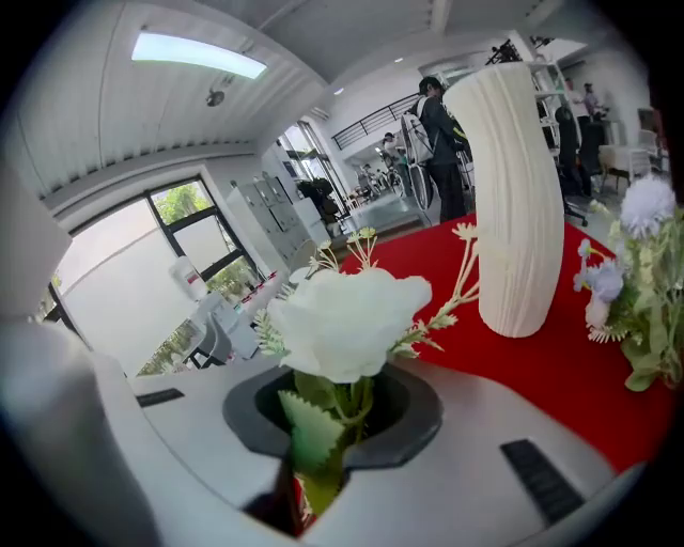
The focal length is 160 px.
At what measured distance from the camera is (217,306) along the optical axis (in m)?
1.508

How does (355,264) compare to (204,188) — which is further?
(204,188)

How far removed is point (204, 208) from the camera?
2.090m

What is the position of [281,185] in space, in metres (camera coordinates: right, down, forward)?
(-1.055, -1.564, 2.714)

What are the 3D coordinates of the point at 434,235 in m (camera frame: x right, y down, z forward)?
(0.264, -0.094, 0.404)

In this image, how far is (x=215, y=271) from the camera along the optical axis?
2187 mm

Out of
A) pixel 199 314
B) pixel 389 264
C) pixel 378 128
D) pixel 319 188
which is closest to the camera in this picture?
pixel 389 264

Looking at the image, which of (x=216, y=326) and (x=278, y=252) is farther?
(x=278, y=252)

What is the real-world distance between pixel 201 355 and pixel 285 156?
4.479 m

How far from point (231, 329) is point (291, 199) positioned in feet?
8.548

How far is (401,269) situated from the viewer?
0.356 m

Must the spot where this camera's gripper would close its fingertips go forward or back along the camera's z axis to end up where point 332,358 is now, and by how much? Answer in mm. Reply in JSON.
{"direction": "back", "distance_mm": 41}

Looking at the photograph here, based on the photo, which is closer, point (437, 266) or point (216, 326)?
point (437, 266)

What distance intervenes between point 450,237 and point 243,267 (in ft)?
9.914

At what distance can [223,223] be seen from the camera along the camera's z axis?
2.352 m

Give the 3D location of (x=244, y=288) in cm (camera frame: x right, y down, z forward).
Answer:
(-165.8, 34.1, 260.2)

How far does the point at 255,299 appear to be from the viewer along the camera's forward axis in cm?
205.9

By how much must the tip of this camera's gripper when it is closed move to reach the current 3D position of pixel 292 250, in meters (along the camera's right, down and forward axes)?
(-0.768, -0.373, 2.533)

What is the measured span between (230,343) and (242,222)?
1923mm

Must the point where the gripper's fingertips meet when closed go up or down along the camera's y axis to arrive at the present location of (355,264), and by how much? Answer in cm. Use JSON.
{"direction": "up", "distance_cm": 6.9}

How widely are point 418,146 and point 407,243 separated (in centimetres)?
117.4

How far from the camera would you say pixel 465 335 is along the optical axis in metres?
0.164

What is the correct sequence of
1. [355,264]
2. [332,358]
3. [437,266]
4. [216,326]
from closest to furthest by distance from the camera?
[332,358] < [437,266] < [355,264] < [216,326]

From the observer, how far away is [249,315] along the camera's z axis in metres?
1.948

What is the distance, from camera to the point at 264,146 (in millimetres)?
2648

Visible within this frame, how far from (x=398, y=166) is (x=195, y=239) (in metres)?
4.132

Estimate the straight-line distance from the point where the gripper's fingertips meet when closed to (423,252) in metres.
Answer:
0.350
